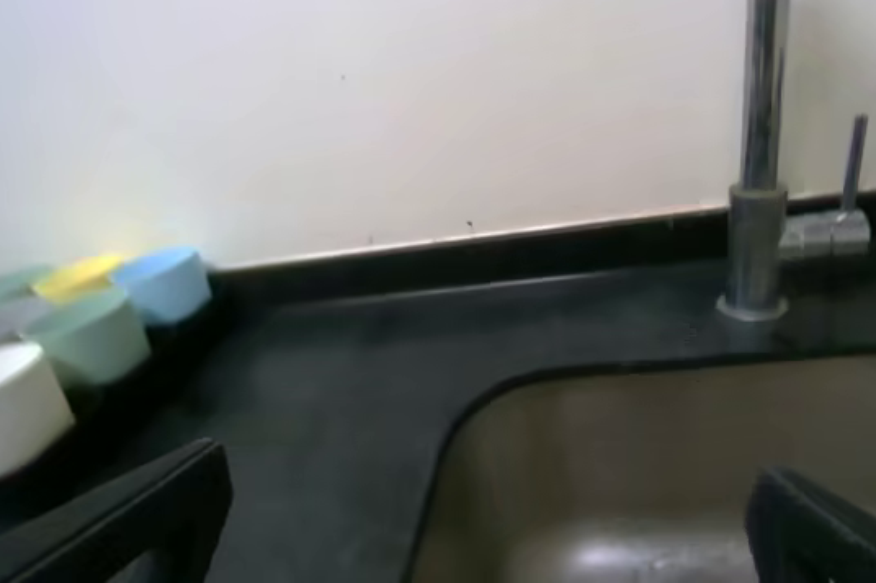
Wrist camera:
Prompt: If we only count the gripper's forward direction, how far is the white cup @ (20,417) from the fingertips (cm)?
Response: 18.8 centimeters

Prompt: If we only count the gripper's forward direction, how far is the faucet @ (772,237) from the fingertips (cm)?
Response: 26.7 centimeters

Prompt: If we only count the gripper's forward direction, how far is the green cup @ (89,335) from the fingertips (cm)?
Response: 26.1 centimeters

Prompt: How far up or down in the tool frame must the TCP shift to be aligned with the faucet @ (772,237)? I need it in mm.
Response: down by 60 millimeters

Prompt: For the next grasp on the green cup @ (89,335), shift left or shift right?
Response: left

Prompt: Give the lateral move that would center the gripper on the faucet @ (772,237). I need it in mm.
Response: right by 186 millimeters

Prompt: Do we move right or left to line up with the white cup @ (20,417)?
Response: left

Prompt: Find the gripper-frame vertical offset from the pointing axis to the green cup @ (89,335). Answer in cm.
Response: down by 14.0 centimeters

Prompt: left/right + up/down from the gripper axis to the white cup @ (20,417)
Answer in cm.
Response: left by 30.5 centimeters / down by 15.6 centimeters

